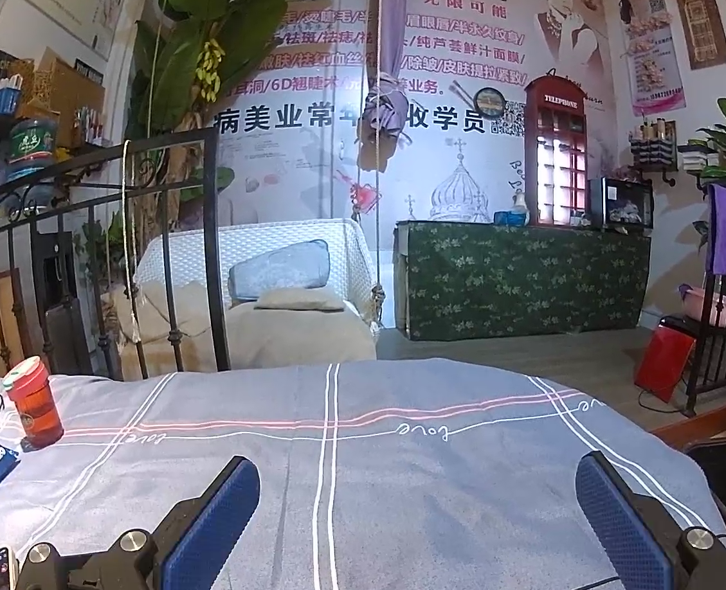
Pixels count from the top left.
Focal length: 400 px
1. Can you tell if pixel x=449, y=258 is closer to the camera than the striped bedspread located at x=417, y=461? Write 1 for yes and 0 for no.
0
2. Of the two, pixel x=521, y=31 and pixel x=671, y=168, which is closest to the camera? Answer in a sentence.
Of pixel x=521, y=31 and pixel x=671, y=168, the shallower in depth is pixel x=671, y=168.
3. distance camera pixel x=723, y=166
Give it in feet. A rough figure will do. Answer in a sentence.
In this image, the depth of pixel x=723, y=166 is roughly 5 feet.
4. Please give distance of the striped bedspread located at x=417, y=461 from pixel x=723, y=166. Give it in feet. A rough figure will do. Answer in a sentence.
The striped bedspread located at x=417, y=461 and pixel x=723, y=166 are 8 feet apart.
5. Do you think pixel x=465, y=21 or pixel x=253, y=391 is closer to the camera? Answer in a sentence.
Between pixel x=253, y=391 and pixel x=465, y=21, the nearer to the camera turns out to be pixel x=253, y=391.
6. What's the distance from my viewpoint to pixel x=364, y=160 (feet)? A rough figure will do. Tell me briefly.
Judging by eye, pixel x=364, y=160 is 9 feet from the camera.
